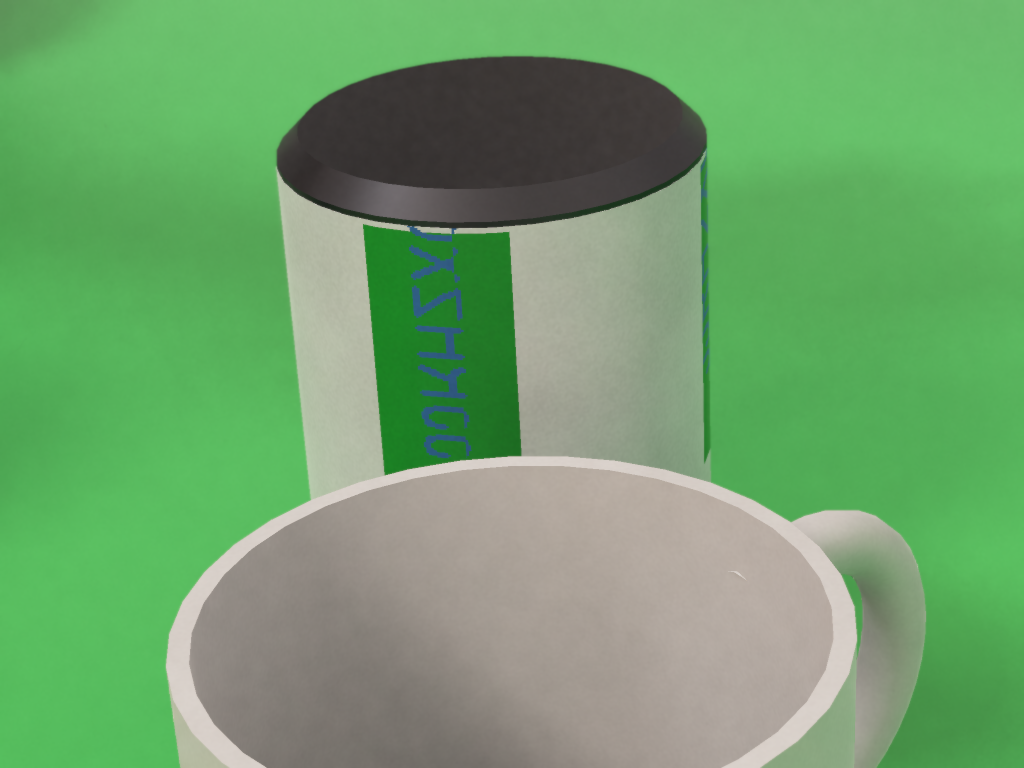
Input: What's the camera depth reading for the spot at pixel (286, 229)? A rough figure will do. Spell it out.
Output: thirty-eight centimetres
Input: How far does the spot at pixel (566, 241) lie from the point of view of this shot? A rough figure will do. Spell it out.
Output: thirty-five centimetres
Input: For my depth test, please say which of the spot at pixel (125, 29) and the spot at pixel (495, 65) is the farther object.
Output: the spot at pixel (125, 29)
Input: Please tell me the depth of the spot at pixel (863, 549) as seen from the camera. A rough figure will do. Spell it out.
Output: thirty-three centimetres
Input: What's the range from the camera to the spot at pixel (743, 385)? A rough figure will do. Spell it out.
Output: fifty-three centimetres
